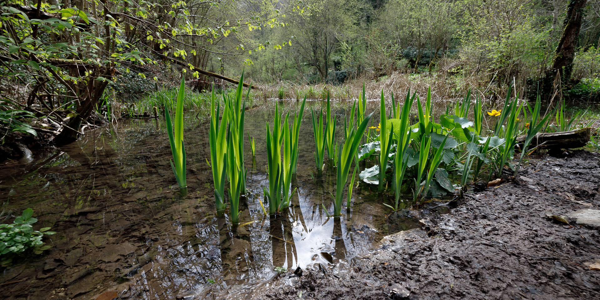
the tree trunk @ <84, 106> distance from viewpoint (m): 3.65
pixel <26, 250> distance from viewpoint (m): 1.63
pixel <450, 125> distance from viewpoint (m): 2.24
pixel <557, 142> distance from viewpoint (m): 2.69
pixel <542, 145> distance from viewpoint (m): 2.78
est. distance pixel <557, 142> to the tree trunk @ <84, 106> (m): 5.51
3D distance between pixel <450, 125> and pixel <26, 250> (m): 3.03
